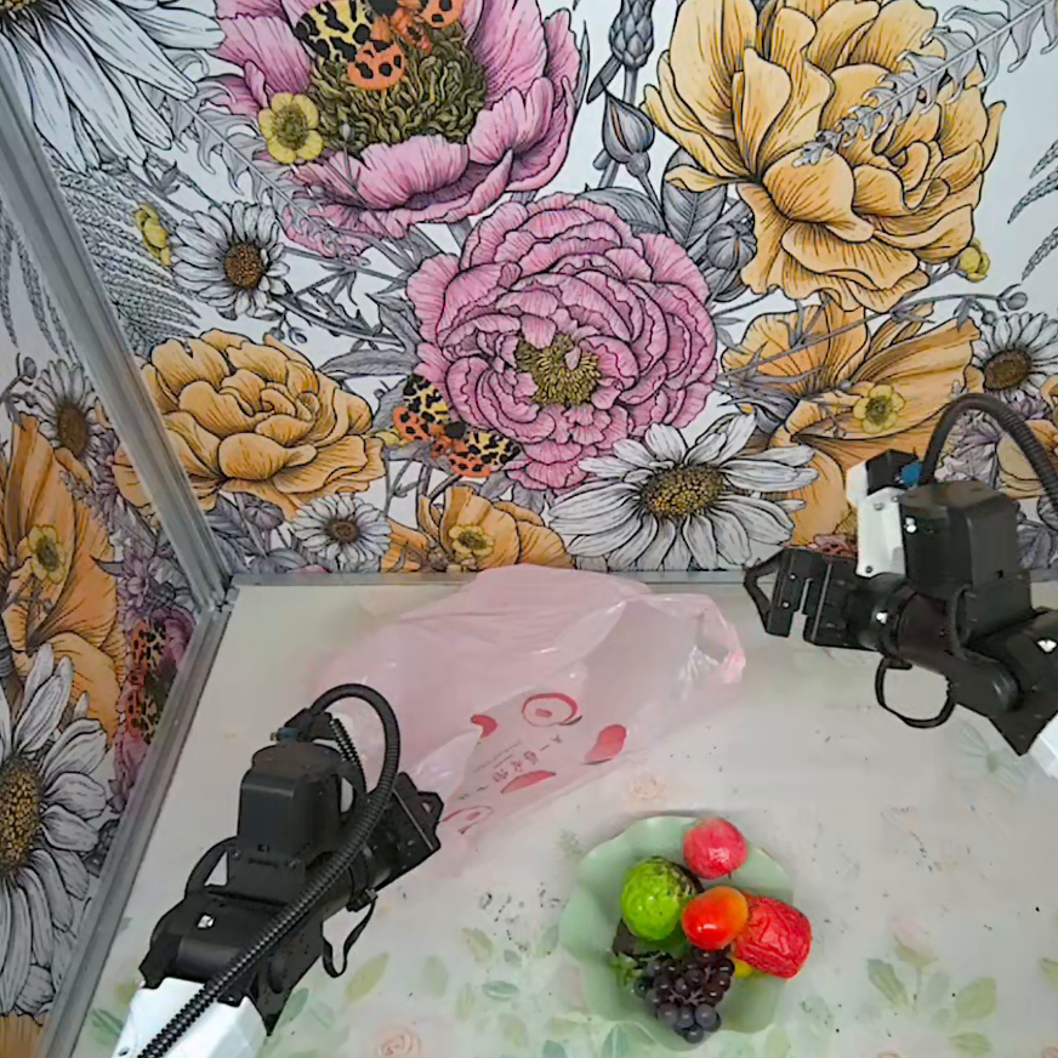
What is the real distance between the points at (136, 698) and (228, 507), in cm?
27.4
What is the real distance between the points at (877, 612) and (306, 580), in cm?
89.2
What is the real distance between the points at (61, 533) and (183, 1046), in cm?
66.6
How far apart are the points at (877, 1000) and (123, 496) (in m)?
0.989
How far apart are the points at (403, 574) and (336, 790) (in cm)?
72.5
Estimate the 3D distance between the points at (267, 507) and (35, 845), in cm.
50.1
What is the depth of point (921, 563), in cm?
58.8
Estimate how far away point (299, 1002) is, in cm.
87.7
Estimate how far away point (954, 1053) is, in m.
0.854
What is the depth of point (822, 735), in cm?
108.2
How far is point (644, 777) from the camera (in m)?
1.046
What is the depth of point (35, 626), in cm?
90.4
